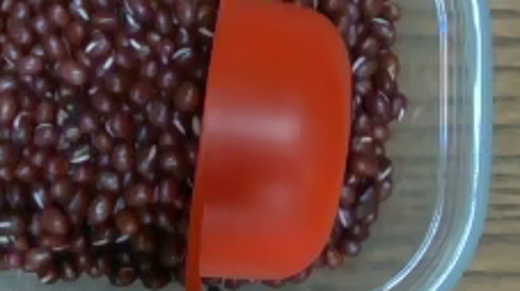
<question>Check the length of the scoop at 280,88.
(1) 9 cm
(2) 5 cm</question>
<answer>2</answer>
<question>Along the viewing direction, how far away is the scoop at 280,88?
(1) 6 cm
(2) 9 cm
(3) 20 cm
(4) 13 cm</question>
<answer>4</answer>
